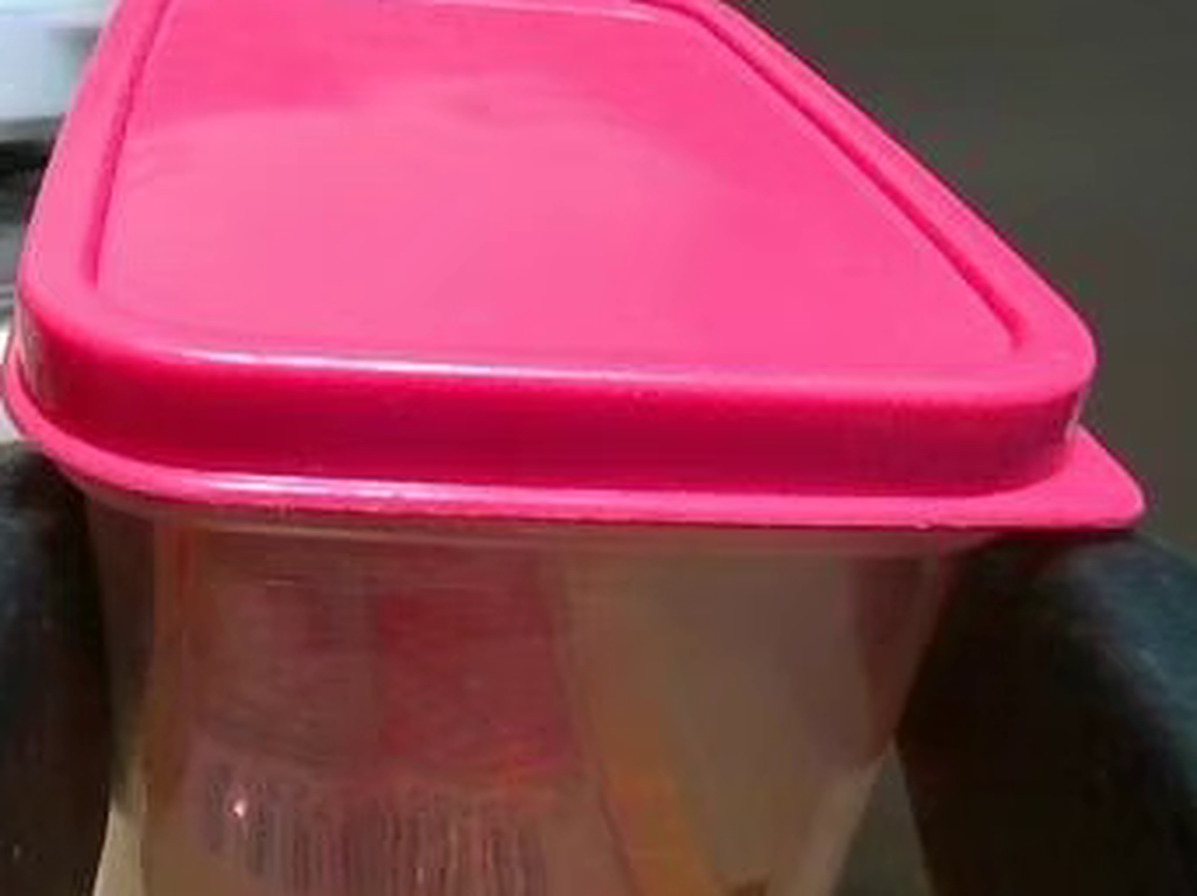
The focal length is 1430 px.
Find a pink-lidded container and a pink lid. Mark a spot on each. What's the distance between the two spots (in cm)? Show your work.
Pink-lidded container: pixel (537, 400), depth ~ 7.2 cm
Pink lid: pixel (404, 239), depth ~ 9.0 cm
Gap across the image ~ 1.2 cm
Depth gap = 9.0 - 7.2 = 1.8 cm
Total distance = sqrt(gap across the image**2 + depth gap**2) = sqrt(1.2**2 + 1.8**2) = 2.2 cm
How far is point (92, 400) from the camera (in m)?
0.073
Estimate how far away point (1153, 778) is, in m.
0.066
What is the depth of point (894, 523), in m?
0.075
